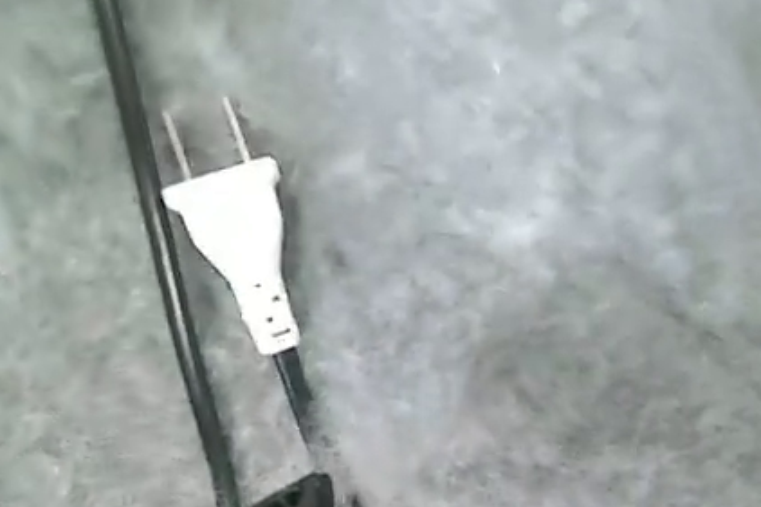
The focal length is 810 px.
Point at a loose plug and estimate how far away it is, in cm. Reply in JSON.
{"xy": [238, 217], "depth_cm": 16.5}
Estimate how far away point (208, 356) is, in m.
0.178
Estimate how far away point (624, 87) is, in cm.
17.9
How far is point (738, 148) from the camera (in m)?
0.183
